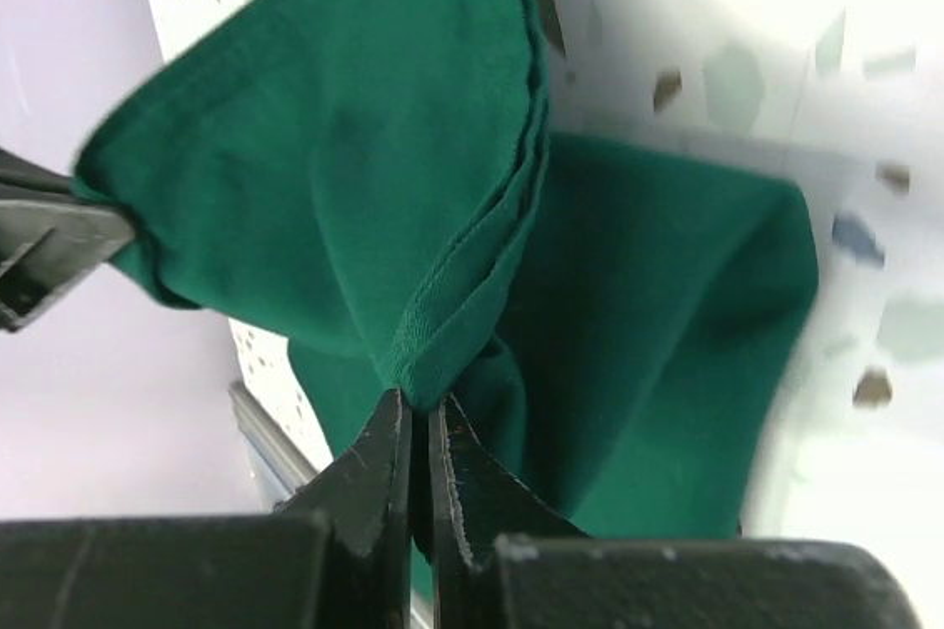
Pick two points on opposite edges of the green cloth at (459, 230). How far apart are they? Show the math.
Actual size ≈ 24.7 cm
Opposite edges: (237, 15), (739, 501)
Size in pixels = √((739 - 237)² + (501 - 15)²) = 699 px
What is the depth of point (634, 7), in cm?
19.3
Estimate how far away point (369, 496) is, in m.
0.09
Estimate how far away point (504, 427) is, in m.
0.16
